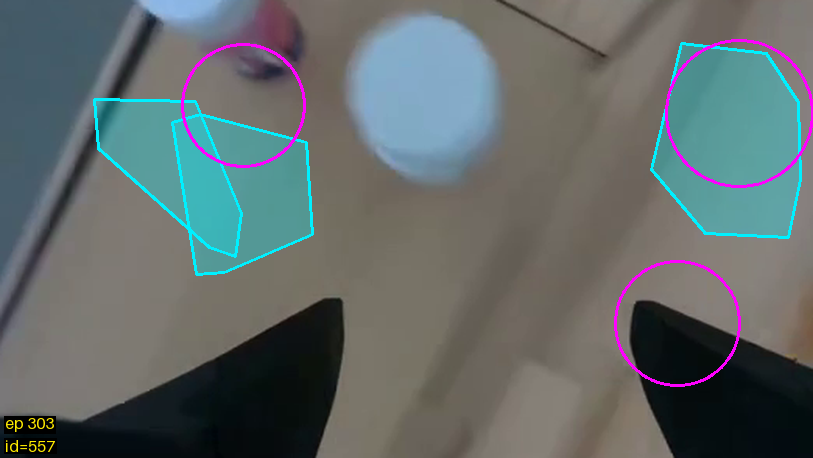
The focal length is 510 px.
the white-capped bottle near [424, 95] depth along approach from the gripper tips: 6 centimeters.
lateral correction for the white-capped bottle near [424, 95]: Left.
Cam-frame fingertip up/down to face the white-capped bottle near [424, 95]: Up.
